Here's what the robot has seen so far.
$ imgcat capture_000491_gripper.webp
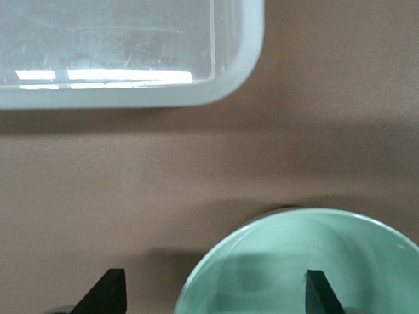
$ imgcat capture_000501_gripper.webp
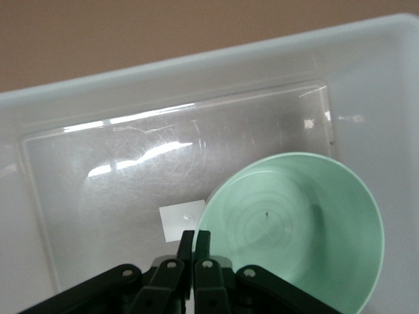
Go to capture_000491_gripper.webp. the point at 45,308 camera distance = 184 millimetres.
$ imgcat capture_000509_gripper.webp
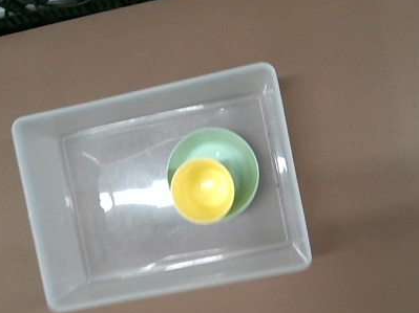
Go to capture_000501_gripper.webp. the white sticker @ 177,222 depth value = 246 millimetres.
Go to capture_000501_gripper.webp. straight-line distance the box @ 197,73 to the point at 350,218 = 136 millimetres.
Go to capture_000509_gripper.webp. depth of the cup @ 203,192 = 486 millimetres.
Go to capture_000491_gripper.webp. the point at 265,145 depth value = 166 millimetres.
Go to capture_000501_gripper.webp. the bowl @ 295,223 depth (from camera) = 191 millimetres.
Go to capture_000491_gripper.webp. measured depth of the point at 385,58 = 157 millimetres.
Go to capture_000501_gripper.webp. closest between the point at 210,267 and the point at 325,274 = The point at 210,267.
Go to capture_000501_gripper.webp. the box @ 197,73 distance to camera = 156 millimetres.
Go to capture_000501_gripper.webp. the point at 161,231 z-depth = 247 millimetres.
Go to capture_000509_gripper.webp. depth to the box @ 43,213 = 506 millimetres.
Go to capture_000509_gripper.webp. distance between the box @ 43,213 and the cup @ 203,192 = 203 millimetres.
